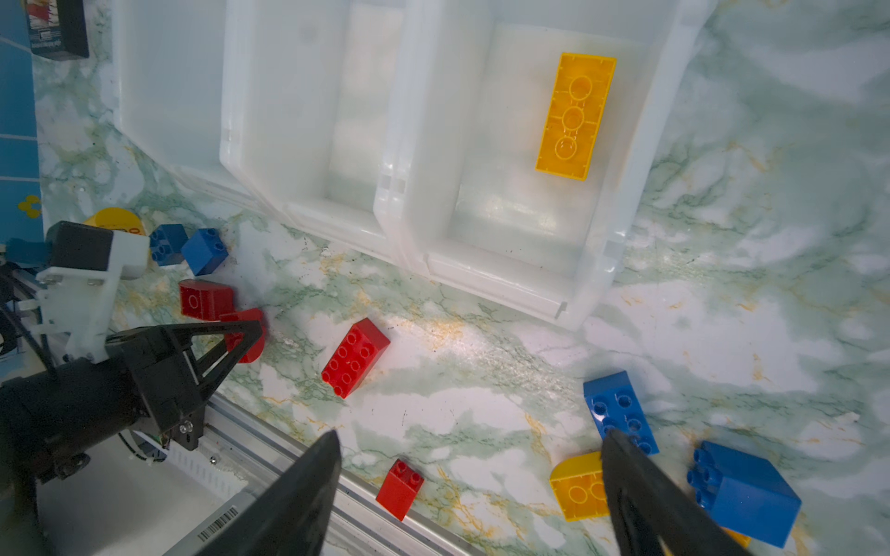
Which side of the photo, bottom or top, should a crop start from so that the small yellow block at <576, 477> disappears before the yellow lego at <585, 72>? bottom
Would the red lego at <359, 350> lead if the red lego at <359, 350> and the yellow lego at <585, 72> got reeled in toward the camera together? no
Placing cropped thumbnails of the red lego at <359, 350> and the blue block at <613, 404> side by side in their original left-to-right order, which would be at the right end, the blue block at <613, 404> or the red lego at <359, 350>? the blue block
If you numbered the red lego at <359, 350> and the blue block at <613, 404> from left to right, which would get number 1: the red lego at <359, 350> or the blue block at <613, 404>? the red lego
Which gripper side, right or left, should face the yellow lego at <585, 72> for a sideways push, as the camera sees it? right
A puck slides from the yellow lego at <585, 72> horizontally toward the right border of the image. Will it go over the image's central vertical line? no
